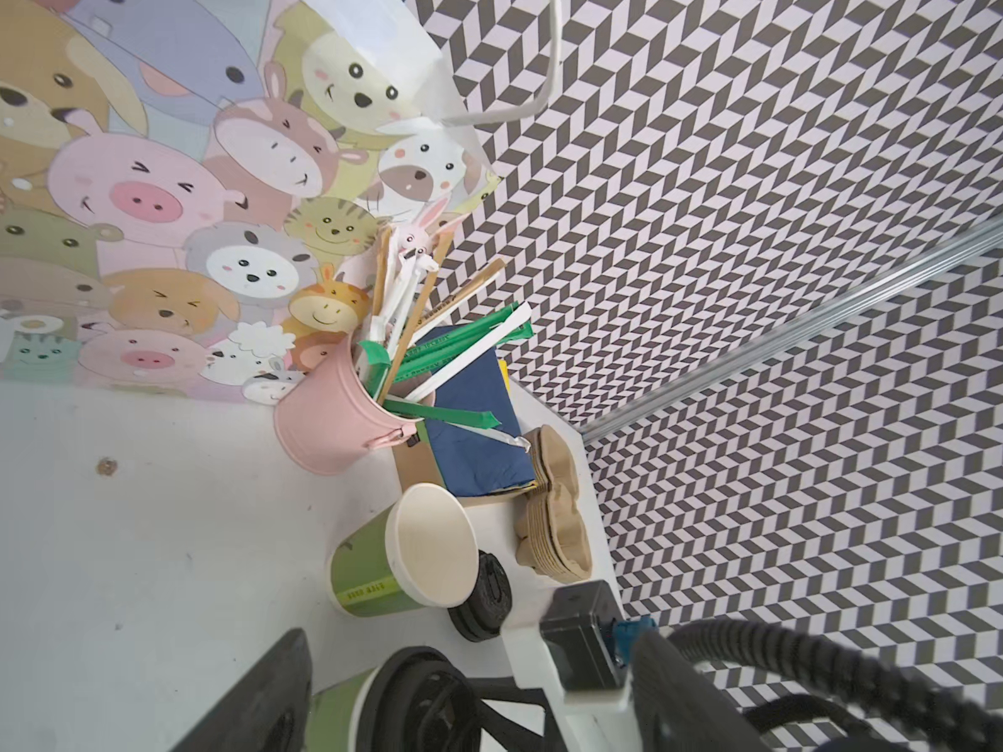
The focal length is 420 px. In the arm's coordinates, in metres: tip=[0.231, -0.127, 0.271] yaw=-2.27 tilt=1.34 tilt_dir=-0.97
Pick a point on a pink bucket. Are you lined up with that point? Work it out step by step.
Pink bucket: at (330, 425)
Where the gripper would land if lowered vertically: (85, 750)
Error right in the image ≈ 0.055 m
Error up in the image ≈ 0.197 m
Image right, in the arm's axes = (cos(yaw), sin(yaw)) = (cos(-2.27), sin(-2.27)) = (-0.644, -0.765)
Image up, in the arm's axes = (-sin(yaw), cos(yaw)) = (0.765, -0.644)
Move = error right × image right + error up × image up = 0.055 × (-0.644, -0.765) + 0.197 × (0.765, -0.644) = (0.115, -0.169) m
Target = tip + move = (0.231, -0.127) + (0.115, -0.169) = (0.346, -0.296) m
Length of the move = √(0.115² + (-0.169)²) = 0.204 m
Lined up (within 0.02 m)? 0.204 ≥ 0.02, so no
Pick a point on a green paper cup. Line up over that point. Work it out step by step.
Green paper cup: at (406, 564)
Where the gripper would land if lowered vertically: (85, 750)
Error right in the image ≈ 0.119 m
Error up in the image ≈ 0.098 m
Image right, in the arm's axes = (cos(yaw), sin(yaw)) = (cos(-2.27), sin(-2.27)) = (-0.644, -0.765)
Image up, in the arm's axes = (-sin(yaw), cos(yaw)) = (0.765, -0.644)
Move = error right × image right + error up × image up = 0.119 × (-0.644, -0.765) + 0.098 × (0.765, -0.644) = (-0.002, -0.154) m
Target = tip + move = (0.231, -0.127) + (-0.002, -0.154) = (0.229, -0.281) m
Length of the move = √((-0.002)² + (-0.154)²) = 0.154 m
Lined up to begin with (within 0.02 m)? 0.154 ≥ 0.02, so no
